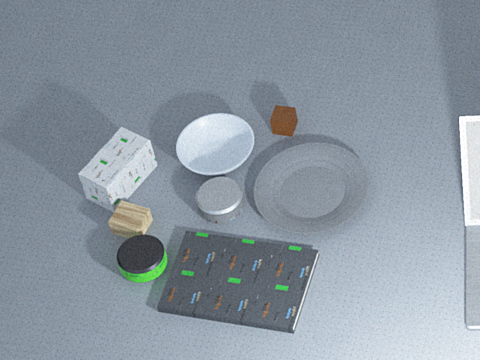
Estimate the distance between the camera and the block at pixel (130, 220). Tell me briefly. I'd say 3.2 metres.
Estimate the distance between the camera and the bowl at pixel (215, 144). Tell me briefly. I'd say 3.3 metres.
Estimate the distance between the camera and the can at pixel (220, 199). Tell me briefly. I'd say 3.2 metres.
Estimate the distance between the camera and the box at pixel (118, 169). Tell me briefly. I'd say 3.2 metres.
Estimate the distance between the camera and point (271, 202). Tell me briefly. I'd say 3.2 metres.
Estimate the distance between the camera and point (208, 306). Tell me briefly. I'd say 3.1 metres.
